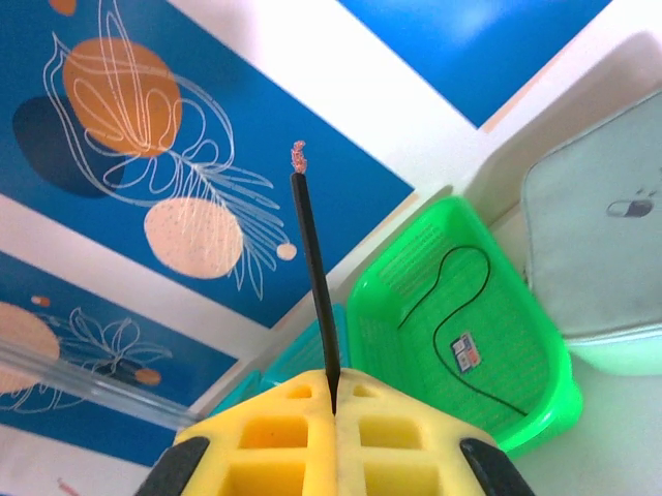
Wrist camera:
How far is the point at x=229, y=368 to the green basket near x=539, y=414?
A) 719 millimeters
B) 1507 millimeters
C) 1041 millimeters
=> A)
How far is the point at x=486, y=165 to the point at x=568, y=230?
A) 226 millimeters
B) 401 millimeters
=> A)
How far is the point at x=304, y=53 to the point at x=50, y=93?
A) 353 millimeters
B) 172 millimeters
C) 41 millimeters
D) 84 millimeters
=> A)
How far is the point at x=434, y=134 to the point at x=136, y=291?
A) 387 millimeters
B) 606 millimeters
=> B)
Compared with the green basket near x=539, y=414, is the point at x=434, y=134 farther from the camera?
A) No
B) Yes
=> B)
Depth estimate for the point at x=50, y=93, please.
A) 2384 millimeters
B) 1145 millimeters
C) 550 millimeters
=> C)
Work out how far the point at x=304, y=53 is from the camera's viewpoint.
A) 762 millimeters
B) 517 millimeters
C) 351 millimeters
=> B)
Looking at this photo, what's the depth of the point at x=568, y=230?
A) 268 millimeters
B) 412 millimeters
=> B)
